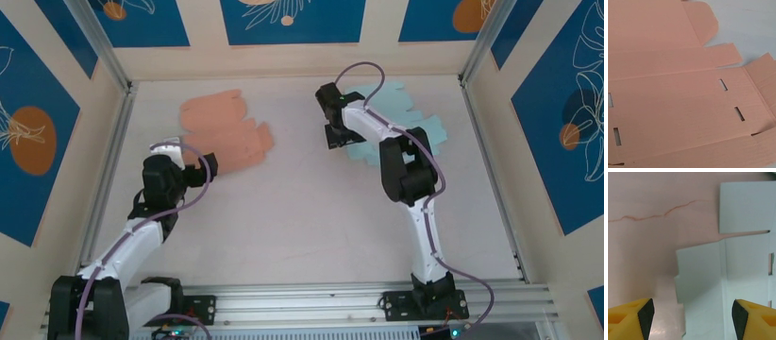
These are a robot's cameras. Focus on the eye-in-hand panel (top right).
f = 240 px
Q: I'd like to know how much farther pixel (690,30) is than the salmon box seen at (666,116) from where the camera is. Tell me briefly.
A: I'd say 3.9 inches.
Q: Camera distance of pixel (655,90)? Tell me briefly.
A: Maybe 10.9 inches.
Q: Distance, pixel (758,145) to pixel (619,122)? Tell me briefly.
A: About 6.1 inches, straight-line.
